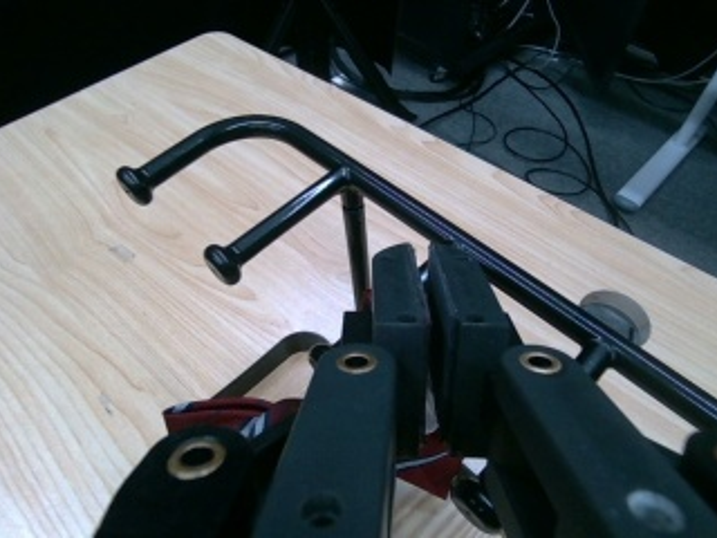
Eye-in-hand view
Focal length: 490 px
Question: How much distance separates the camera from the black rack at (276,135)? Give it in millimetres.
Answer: Maybe 167 mm.

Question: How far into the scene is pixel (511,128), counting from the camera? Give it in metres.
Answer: Estimated at 1.469 m.

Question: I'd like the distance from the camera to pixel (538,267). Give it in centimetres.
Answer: Maybe 36.3 cm.

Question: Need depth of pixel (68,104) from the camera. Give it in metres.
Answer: About 0.512 m from the camera.

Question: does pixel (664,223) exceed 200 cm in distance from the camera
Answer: No.

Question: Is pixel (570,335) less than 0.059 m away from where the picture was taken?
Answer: No.

